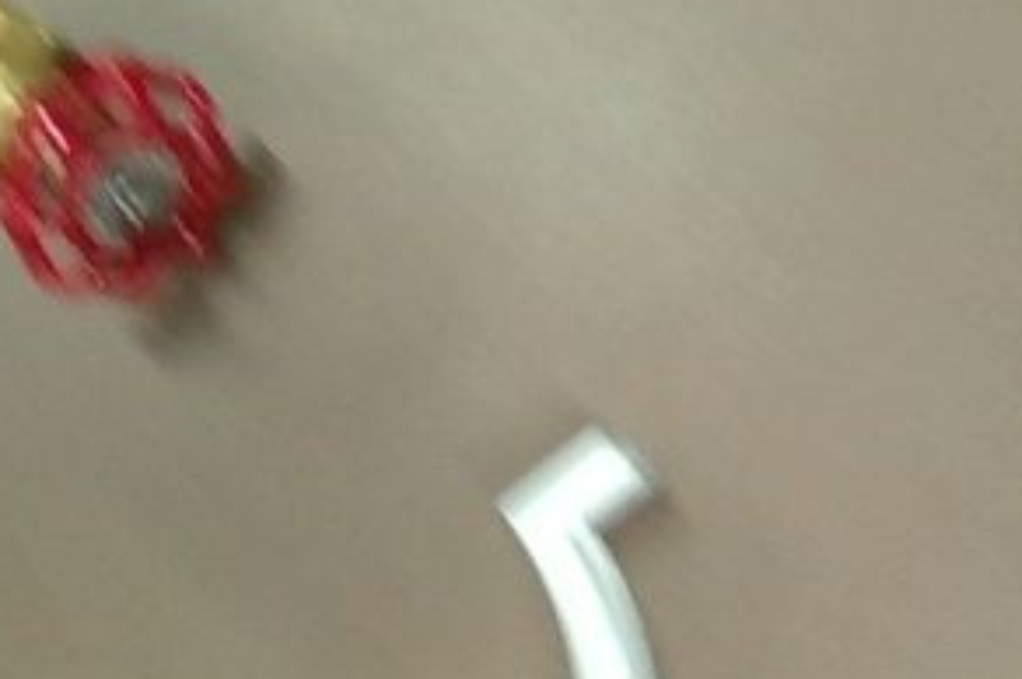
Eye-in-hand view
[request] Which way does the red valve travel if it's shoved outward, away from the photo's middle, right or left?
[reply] Left
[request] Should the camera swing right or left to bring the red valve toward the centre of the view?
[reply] Left
